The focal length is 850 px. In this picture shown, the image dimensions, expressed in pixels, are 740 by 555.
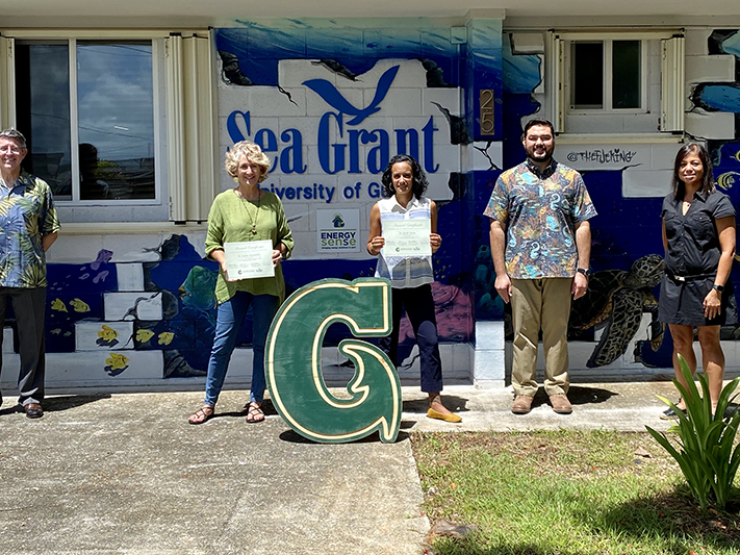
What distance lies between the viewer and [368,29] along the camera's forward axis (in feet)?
23.0

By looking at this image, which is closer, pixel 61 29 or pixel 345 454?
pixel 345 454

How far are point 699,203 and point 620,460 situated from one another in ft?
5.87

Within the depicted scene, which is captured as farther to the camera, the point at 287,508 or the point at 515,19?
the point at 515,19

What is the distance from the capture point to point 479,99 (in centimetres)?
678

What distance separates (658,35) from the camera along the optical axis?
7.08 m

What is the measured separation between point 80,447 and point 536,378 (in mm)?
3660

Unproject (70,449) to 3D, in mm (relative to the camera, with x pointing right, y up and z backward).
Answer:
(-1889, -1082, -5346)

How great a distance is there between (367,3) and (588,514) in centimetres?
412

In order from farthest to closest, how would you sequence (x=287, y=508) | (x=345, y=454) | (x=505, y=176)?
(x=505, y=176)
(x=345, y=454)
(x=287, y=508)

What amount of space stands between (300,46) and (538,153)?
2.26m

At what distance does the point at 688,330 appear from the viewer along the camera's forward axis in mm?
5775

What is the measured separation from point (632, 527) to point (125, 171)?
16.1ft

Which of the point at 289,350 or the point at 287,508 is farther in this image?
the point at 289,350

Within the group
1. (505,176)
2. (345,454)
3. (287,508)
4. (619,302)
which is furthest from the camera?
(619,302)

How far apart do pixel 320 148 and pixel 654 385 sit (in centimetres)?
331

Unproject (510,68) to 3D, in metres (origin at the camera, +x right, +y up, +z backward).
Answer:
(1.15, 1.71, -7.00)

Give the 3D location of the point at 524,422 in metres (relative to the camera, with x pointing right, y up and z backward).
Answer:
(1.06, -0.99, -5.88)

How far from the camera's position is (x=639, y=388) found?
6794mm

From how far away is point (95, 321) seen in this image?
6.94 m

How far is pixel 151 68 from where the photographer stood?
700 cm

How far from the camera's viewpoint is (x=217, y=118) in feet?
22.7

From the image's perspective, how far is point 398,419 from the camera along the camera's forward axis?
536cm
